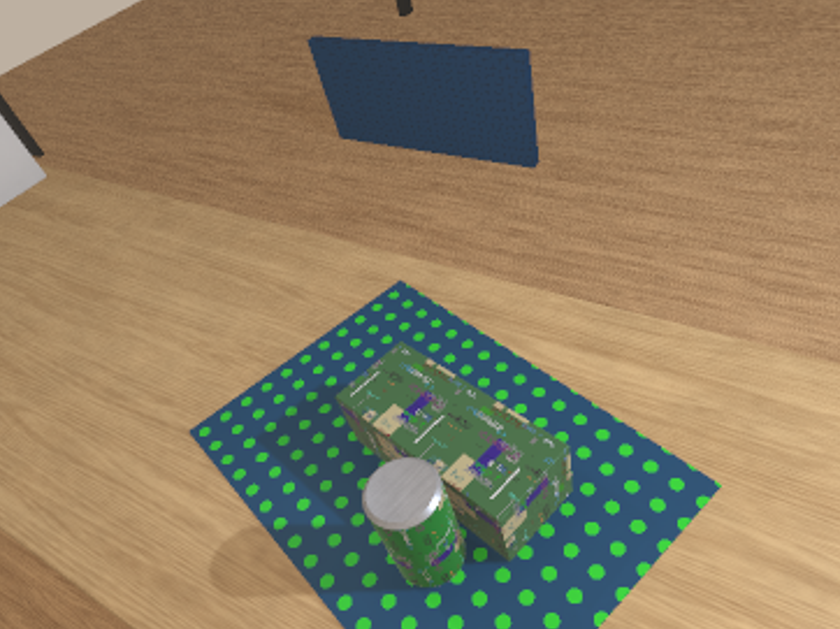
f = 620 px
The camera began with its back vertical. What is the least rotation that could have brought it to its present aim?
42°.
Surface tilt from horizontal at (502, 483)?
0°.
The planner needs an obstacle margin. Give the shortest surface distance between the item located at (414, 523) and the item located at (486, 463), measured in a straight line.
0.8 cm.
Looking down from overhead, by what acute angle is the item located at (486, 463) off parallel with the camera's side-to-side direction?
46°.
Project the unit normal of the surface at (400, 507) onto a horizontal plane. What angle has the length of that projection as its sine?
0°.
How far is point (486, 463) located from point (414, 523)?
9.9 cm.
